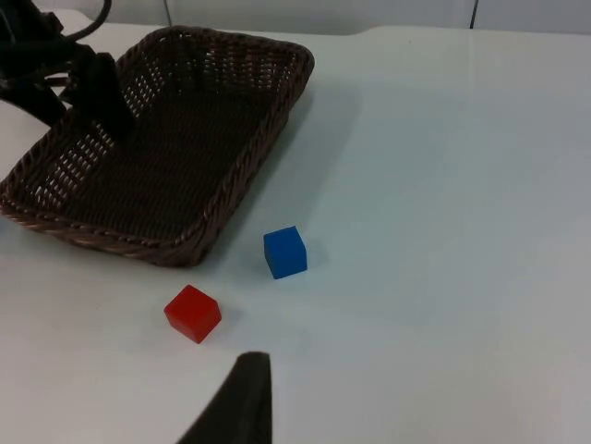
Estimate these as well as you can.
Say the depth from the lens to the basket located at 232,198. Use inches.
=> ~18.9 in
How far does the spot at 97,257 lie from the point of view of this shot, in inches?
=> ~19.8 in
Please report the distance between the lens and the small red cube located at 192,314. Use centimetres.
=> ~43.0 cm
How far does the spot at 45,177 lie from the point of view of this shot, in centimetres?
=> ~50.7 cm
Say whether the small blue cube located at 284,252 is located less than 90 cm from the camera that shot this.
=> yes
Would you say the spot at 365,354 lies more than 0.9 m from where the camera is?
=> no
